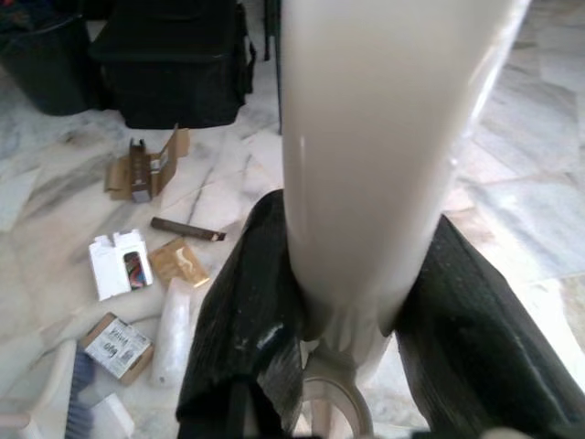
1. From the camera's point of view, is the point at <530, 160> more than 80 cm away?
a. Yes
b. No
a. Yes
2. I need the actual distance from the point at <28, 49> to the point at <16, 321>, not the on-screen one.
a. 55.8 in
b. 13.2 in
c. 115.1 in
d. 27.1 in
d. 27.1 in
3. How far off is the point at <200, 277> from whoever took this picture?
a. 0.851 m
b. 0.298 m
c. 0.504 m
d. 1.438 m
a. 0.851 m
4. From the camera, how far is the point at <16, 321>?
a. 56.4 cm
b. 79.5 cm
b. 79.5 cm
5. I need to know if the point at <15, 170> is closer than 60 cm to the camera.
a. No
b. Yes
a. No
